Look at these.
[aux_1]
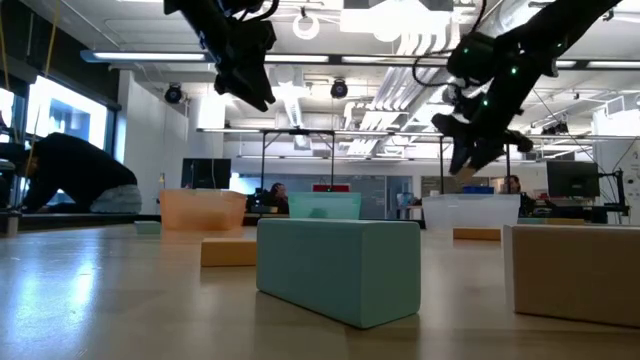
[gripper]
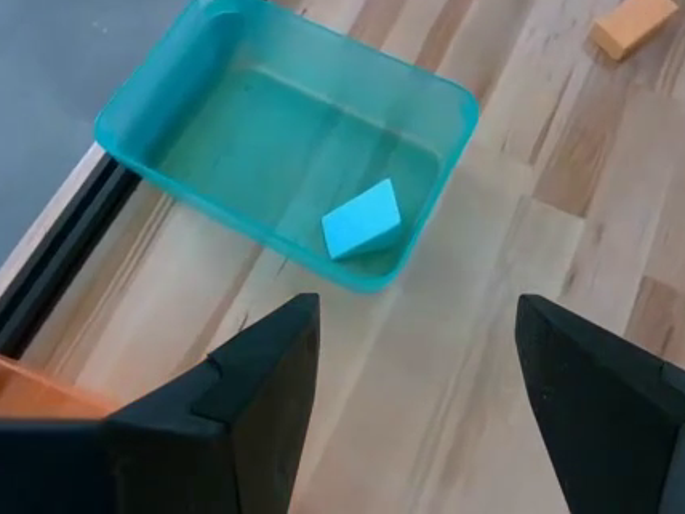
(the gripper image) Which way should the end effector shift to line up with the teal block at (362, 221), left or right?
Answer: left
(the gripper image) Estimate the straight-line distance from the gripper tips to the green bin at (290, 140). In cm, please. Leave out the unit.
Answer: 25.9
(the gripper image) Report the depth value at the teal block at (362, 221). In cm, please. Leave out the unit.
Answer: 30.4
